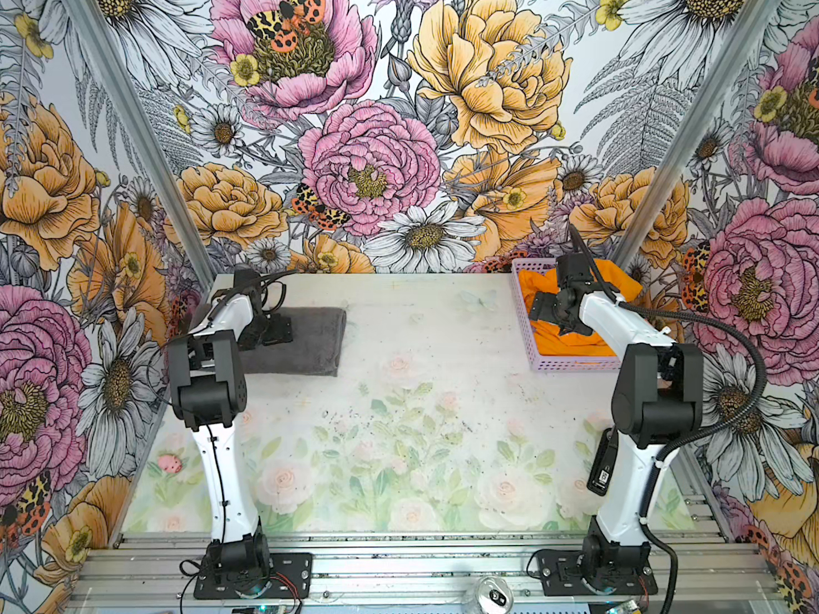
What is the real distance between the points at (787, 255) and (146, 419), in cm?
130.7
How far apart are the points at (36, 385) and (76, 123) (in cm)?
46.7
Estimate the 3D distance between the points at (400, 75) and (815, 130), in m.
0.71
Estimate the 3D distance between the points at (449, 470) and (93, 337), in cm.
74.1
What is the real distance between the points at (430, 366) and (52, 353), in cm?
74.6
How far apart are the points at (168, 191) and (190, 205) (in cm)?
7.3
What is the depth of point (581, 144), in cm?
97.7
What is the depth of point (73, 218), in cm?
74.2
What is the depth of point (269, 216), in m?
1.12
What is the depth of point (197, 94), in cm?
88.4
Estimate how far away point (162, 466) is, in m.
0.87
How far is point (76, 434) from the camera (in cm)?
75.3
